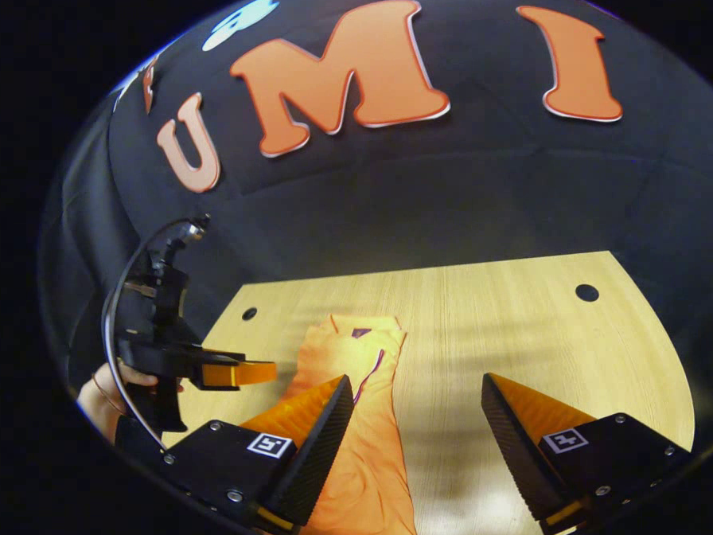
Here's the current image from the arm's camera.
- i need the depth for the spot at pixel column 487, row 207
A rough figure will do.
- about 0.42m
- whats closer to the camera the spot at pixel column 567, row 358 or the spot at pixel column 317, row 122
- the spot at pixel column 567, row 358
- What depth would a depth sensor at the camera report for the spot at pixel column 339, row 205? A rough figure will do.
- about 0.51m
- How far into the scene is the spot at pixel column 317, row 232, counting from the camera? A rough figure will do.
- about 0.58m
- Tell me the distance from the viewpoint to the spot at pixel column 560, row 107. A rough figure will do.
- about 0.22m
